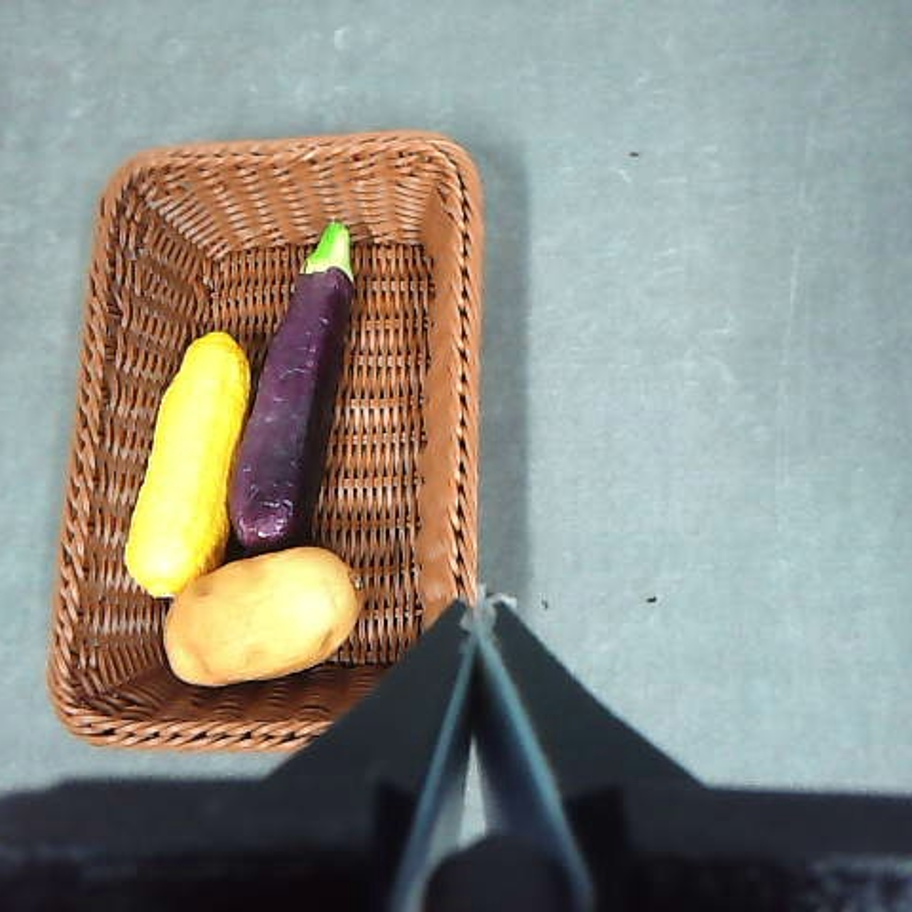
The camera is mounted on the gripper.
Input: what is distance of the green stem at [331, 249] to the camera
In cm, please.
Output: It's 43.3 centimetres away.
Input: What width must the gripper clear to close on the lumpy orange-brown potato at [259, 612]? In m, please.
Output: Somewhere near 0.053 metres.
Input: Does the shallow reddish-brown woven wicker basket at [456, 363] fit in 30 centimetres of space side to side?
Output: yes
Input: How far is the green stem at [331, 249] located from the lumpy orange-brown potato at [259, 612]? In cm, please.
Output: I'd say 18.4 centimetres.
